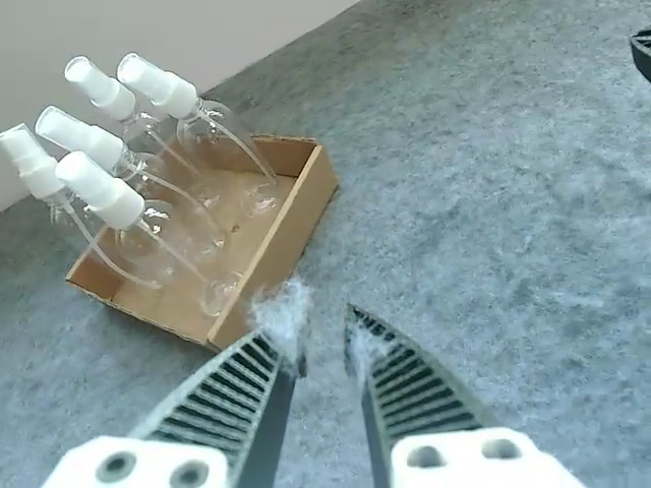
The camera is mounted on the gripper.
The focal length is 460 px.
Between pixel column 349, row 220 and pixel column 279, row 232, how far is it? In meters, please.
0.054
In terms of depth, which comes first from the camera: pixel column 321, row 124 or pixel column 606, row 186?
pixel column 606, row 186
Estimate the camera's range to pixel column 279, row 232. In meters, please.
0.291
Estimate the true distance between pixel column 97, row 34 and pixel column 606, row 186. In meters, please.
0.434
